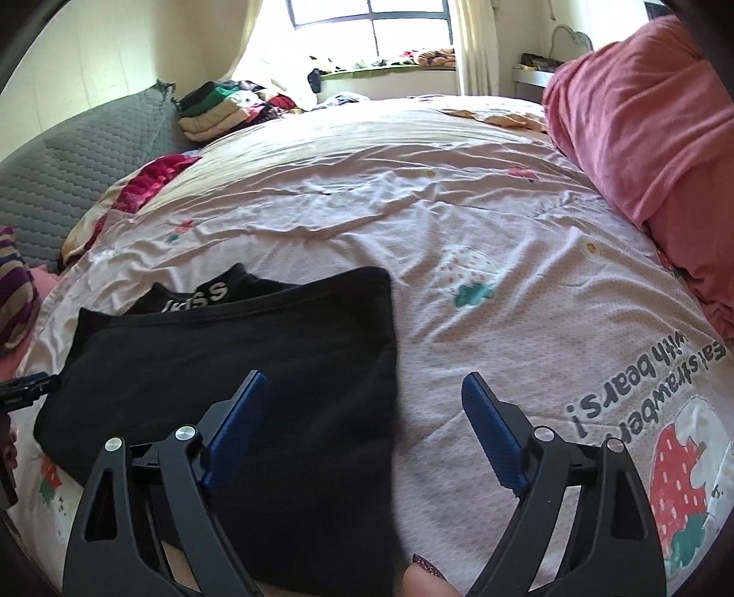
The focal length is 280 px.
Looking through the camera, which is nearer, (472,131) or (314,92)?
(472,131)

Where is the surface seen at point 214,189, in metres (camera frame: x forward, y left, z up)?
(0.518, 0.329, 0.244)

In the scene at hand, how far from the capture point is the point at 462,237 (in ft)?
0.880

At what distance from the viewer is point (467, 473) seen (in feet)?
0.400

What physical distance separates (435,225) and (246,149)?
89.0cm

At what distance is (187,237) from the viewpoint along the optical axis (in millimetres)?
404

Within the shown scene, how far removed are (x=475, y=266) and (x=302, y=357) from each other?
0.540 ft

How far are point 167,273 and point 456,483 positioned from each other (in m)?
0.408

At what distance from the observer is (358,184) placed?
40.6 centimetres

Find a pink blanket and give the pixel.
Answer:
(642, 137)

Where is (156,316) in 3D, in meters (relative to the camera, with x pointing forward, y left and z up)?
(0.246, 0.227, -0.017)

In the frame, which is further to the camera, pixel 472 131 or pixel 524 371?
pixel 472 131

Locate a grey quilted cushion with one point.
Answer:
(77, 160)

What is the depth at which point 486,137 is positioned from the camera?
1.765 ft

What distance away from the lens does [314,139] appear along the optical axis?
0.719 meters

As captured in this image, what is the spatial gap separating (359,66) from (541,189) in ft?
8.894

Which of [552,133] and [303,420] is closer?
[303,420]

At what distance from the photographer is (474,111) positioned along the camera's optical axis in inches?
30.44

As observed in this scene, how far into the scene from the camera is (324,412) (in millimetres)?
155
